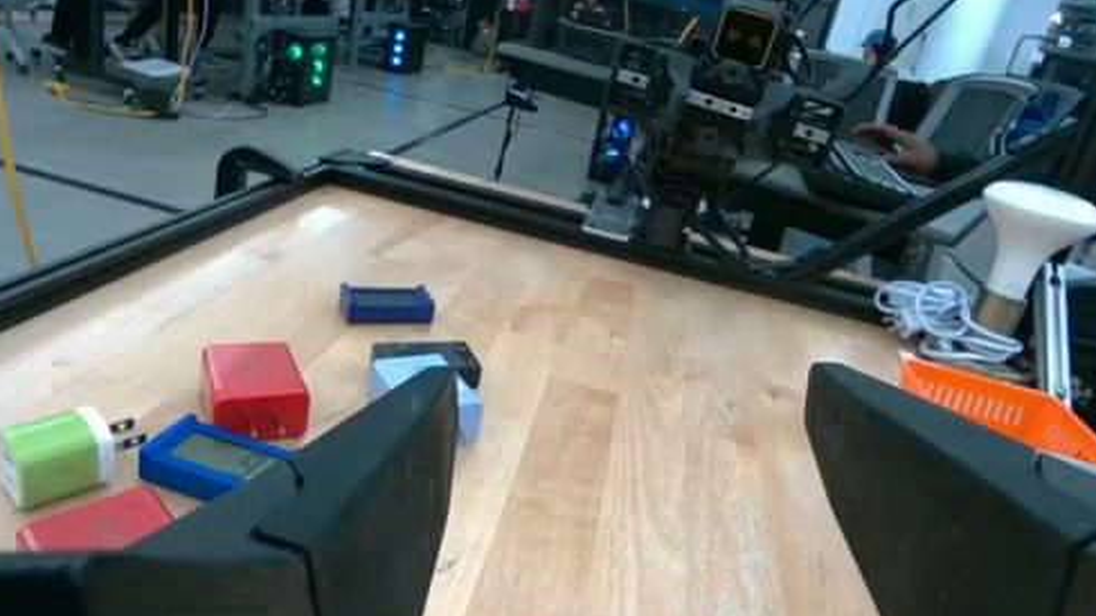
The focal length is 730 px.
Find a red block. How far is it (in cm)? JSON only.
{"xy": [253, 387], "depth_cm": 36.6}
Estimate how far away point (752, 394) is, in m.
0.54
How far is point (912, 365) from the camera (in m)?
0.49
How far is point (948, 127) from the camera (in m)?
1.68
